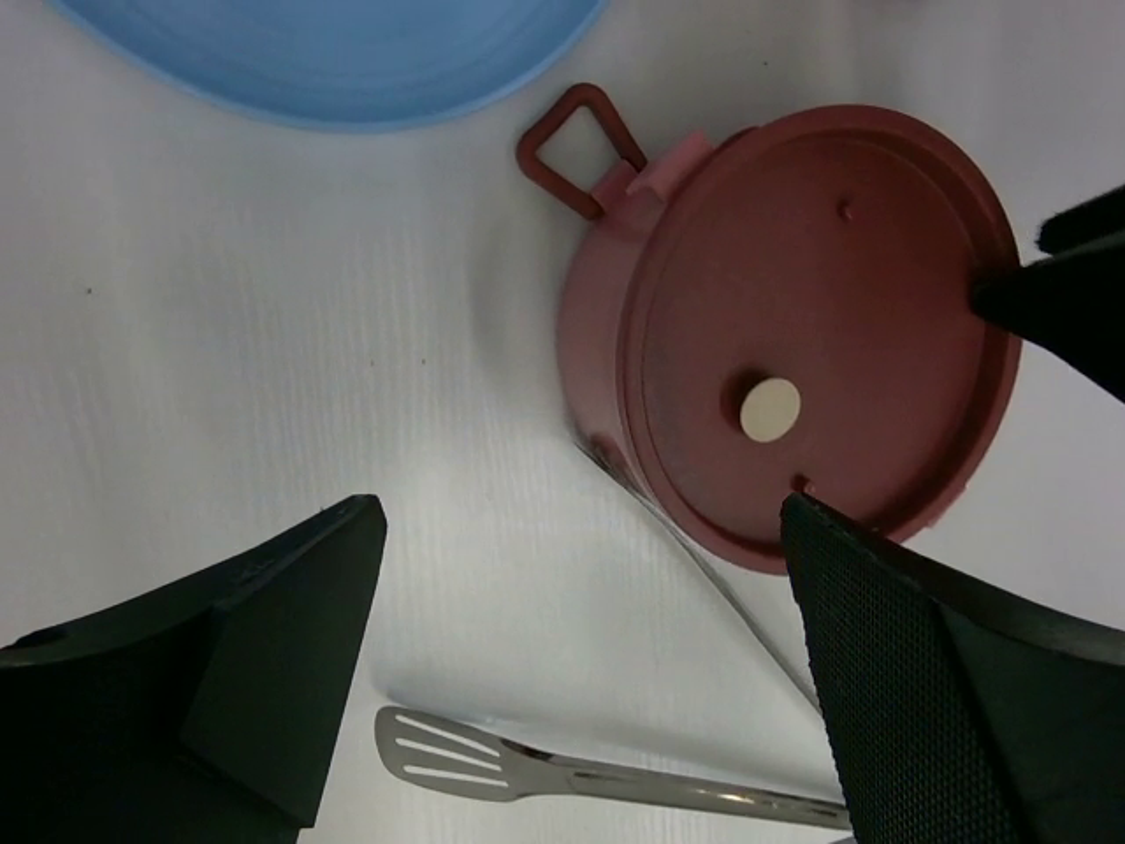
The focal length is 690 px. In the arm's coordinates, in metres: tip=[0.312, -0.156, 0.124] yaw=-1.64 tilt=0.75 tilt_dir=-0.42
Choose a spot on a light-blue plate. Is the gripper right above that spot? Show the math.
Light-blue plate: pixel (348, 65)
Going straight down, the gripper lands at: (487, 425)
Error right in the image: about -0.042 m
Error up in the image: about 0.117 m
Image right, in the arm's axes = (cos(yaw), sin(yaw)) = (cos(-1.64), sin(-1.64)) = (-0.069, -0.998)
Image up, in the arm's axes = (-sin(yaw), cos(yaw)) = (0.998, -0.069)
Move = error right * image right + error up * image up = -0.042 * (-0.069, -0.998) + 0.117 * (0.998, -0.069) = (0.120, 0.034) m
Goal = tip + move = (0.312, -0.156) + (0.120, 0.034) = (0.432, -0.122) m
Distance to move = sqrt(0.120^2 + 0.034^2) = 0.125 m
Lined up (within 0.02 m)? 0.125 >= 0.02, so no
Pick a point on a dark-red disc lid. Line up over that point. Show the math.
Dark-red disc lid: pixel (814, 262)
Going straight down, the gripper lands at: (487, 425)
Error right in the image: about 0.091 m
Error up in the image: about 0.056 m
Image right, in the arm's axes = (cos(yaw), sin(yaw)) = (cos(-1.64), sin(-1.64)) = (-0.069, -0.998)
Image up, in the arm's axes = (-sin(yaw), cos(yaw)) = (0.998, -0.069)
Move = error right * image right + error up * image up = 0.091 * (-0.069, -0.998) + 0.056 * (0.998, -0.069) = (0.050, -0.095) m
Goal = tip + move = (0.312, -0.156) + (0.050, -0.095) = (0.362, -0.251) m
Distance to move = sqrt(0.050^2 + (-0.095)^2) = 0.107 m
Already lined up (within 0.02 m)? 0.107 >= 0.02, so no
